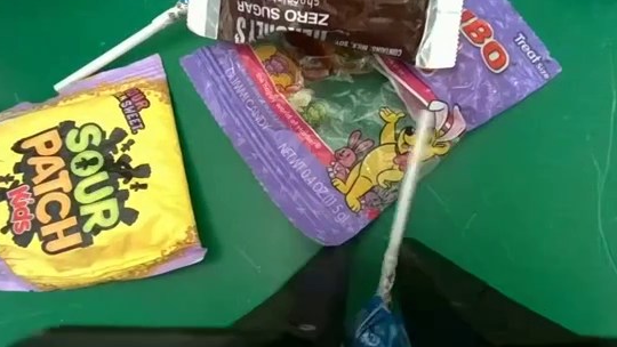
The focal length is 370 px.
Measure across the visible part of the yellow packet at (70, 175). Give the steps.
Real span ≈ 6.0 cm
Opposite edges: (53, 99), (94, 283)
Span in pixels = √((94 - 53)² + (283 - 99)²) = 189 px
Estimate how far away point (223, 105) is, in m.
0.111
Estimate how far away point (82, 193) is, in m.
0.106
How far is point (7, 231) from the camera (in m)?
0.102
